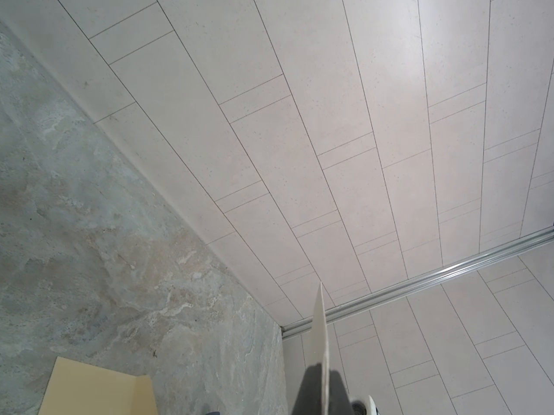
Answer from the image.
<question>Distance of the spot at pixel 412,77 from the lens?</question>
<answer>545 millimetres</answer>
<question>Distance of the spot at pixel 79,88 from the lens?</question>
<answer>535 millimetres</answer>
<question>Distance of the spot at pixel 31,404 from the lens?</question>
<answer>312 millimetres</answer>
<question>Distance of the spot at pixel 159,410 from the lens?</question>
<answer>438 millimetres</answer>
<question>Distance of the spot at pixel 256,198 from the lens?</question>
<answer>697 millimetres</answer>
